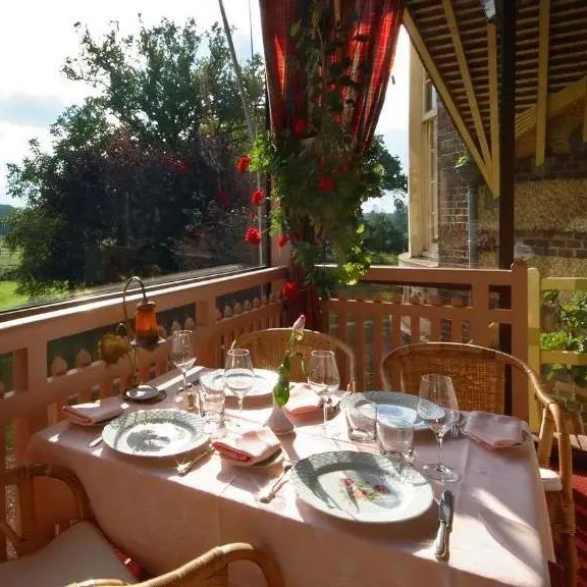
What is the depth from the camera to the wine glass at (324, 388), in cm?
142.1
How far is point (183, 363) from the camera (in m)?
1.626
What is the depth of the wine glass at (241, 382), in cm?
153.8
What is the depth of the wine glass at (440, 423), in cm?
122.7
